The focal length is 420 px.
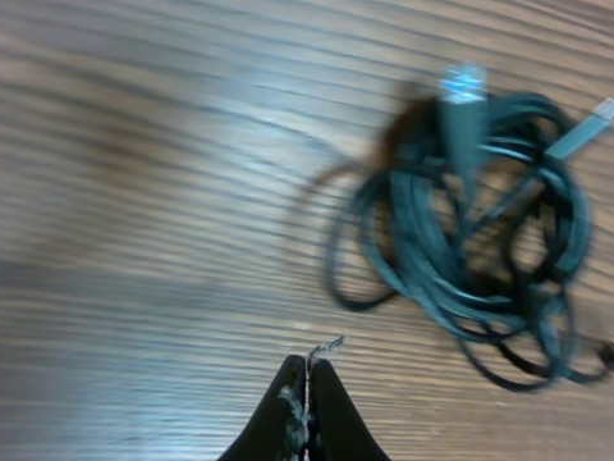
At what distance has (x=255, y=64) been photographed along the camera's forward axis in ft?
0.509

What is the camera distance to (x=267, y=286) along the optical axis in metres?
0.172

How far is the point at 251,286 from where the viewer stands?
0.170 m

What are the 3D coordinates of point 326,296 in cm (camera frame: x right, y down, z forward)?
(0.9, 2.9, 18.1)

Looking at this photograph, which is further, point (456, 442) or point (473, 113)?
point (456, 442)

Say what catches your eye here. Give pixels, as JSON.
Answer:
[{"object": "silver-tipped plug", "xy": [600, 118]}]

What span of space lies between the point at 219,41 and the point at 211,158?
4.2 centimetres

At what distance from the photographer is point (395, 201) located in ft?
0.551

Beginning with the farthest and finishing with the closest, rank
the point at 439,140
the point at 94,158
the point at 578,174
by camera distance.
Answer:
1. the point at 578,174
2. the point at 439,140
3. the point at 94,158

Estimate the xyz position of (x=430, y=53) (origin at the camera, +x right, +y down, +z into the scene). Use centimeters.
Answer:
(5.3, -7.5, 17.6)

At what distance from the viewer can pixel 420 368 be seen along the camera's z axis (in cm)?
20.3

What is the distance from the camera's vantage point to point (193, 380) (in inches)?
6.66

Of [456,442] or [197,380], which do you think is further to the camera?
[456,442]

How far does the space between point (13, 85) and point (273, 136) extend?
0.087 meters

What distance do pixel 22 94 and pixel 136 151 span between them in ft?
0.125

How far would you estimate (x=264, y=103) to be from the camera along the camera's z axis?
15.9cm

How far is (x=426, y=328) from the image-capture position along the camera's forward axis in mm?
200

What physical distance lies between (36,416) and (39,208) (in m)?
0.078
